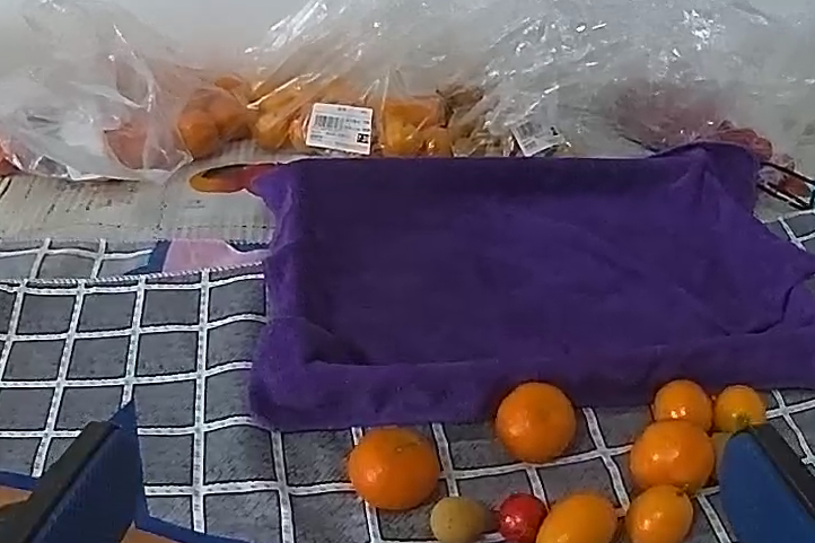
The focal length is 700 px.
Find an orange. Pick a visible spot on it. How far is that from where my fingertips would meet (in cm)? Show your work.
Where the fingertips would meet: at (432, 413), depth ≈ 13.1 cm
Orange: at (535, 422), depth ≈ 33.0 cm
Forward = object depth − fingertip depth = 33.0 − 13.1 = 19.9 cm
Right of the fingertips ≈ 5.0 cm
Down from the fingertips ≈ 5.8 cm
Total distance = √(forward² + right² + down²) = √(19.9² + 5.0² + 5.8²) = 21.3 cm
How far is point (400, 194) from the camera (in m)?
0.501
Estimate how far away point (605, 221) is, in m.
0.518
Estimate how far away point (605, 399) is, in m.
0.368
